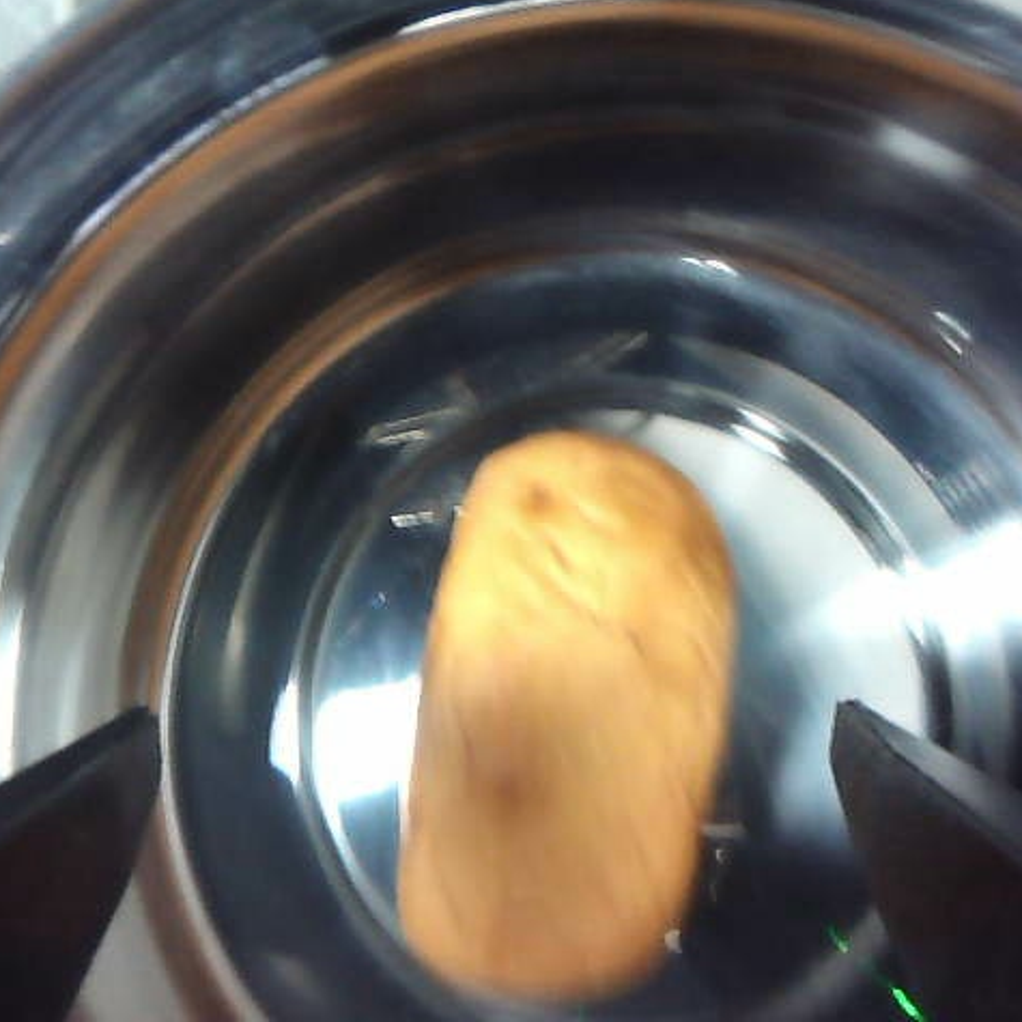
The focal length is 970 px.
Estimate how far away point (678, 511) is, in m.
0.157
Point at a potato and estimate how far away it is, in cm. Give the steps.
Pixel: (573, 708)
Opposite edges: (421, 695), (725, 742)
Size in pixels = sqrt((725 - 421)**2 + (742 - 695)**2) = 308 px
Real size ~ 4.8 cm
Depth = focal length * real size / size in pixels = 970 * 4.8 / 308 = 15.1 cm
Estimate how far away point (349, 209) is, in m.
0.167
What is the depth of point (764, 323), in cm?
19.3
